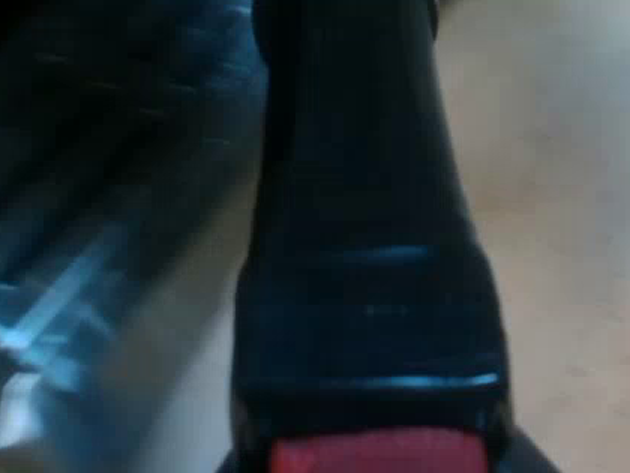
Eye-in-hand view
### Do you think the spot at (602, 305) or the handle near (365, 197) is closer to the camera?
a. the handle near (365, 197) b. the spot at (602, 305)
a.

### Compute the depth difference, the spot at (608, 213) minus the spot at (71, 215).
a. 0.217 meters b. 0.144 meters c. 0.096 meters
c.

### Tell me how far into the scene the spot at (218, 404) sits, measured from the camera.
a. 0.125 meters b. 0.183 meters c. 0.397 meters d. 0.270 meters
d.

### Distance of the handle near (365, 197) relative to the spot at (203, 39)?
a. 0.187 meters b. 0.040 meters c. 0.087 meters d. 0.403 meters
a.

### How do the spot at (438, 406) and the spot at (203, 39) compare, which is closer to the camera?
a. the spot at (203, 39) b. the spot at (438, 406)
b.

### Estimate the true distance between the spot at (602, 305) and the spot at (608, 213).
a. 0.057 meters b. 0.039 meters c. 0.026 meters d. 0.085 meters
b.

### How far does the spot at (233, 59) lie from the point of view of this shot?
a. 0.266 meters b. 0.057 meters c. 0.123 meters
a.

